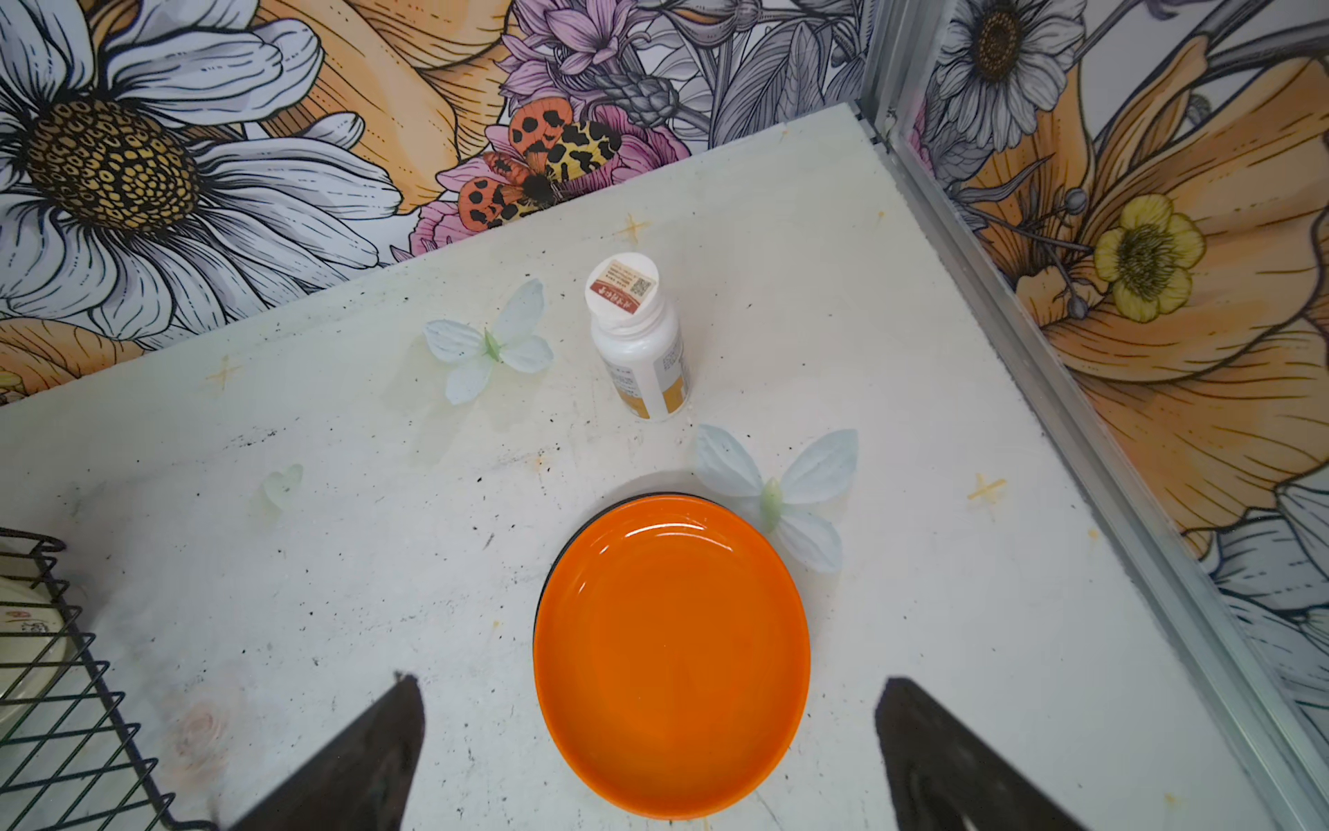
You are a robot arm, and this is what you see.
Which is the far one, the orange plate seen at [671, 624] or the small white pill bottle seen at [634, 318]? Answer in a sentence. Out of the orange plate seen at [671, 624] and the small white pill bottle seen at [634, 318], the one further from the camera is the orange plate.
